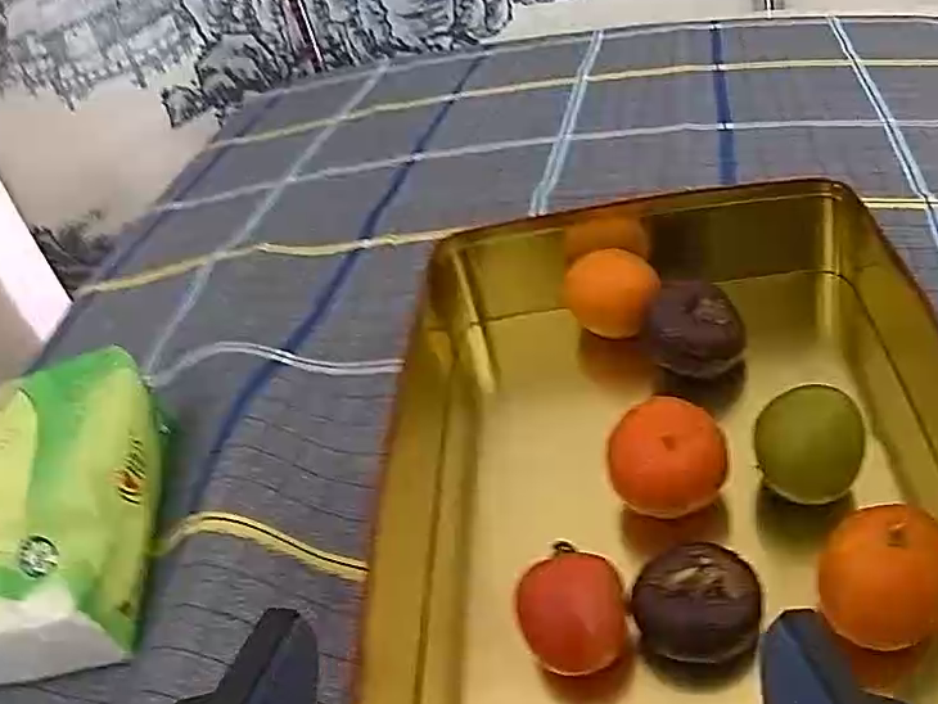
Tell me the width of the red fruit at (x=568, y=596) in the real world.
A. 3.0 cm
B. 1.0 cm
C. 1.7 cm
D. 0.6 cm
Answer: A
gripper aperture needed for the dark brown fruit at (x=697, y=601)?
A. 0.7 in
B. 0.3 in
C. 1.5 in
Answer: C
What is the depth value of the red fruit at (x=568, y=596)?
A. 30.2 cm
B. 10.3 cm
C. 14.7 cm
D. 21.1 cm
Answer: D
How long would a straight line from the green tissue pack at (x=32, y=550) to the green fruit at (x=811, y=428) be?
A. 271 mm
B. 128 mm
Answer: A
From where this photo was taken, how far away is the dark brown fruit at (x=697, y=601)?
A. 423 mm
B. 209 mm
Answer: B
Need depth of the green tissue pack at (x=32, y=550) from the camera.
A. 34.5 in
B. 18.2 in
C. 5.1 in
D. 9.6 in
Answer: D
